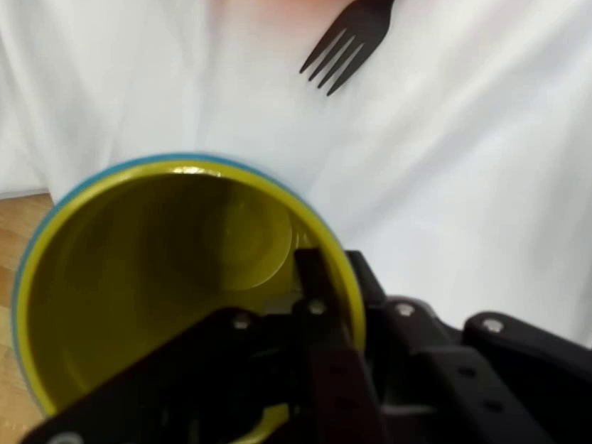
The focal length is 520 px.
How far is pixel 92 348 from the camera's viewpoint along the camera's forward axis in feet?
0.562

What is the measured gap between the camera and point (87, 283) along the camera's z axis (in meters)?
0.174

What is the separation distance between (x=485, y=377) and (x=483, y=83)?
21.4 centimetres

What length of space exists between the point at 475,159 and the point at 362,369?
0.213 m

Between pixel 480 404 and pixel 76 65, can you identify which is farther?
pixel 76 65

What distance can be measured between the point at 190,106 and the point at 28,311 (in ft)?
0.570

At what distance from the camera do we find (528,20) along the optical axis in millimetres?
271

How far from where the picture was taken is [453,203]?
290 millimetres

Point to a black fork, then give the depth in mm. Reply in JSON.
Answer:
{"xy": [360, 36], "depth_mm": 277}

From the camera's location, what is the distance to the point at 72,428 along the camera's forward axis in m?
0.082

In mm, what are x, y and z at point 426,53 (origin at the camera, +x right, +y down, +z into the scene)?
(66, -86, 277)

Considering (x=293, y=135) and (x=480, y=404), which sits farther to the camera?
(x=293, y=135)

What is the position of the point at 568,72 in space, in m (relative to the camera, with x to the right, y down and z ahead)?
(0.134, -0.074, 0.275)

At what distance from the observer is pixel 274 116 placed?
0.941 ft

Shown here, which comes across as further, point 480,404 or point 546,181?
point 546,181

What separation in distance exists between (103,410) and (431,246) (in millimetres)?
236

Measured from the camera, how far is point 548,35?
272 mm

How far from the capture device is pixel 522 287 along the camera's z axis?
0.297 meters
